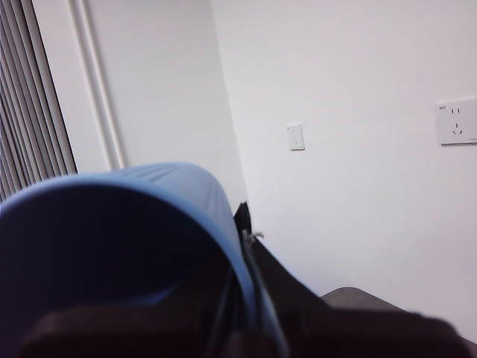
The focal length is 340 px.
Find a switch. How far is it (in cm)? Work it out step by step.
Location: (295, 136)
Endpoints: (294, 123), (297, 149)
Size in pixels = sqrt((297 - 294)**2 + (149 - 123)**2) = 26 px
Actual size ~ 8.9 cm
Depth = focal length * actual size / size in pixels = 340 * 8.9 / 26 = 116.4 cm
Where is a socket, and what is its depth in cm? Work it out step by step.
Location: (456, 122)
Endpoints: (456, 100), (456, 145)
Size in pixels = 145 - 100 = 45 px
Actual size ~ 9.1 cm
Depth = focal length * actual size / size in pixels = 340 * 9.1 / 45 = 68.8 cm
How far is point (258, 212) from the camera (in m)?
1.44
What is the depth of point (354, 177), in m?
0.95
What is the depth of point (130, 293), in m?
0.17
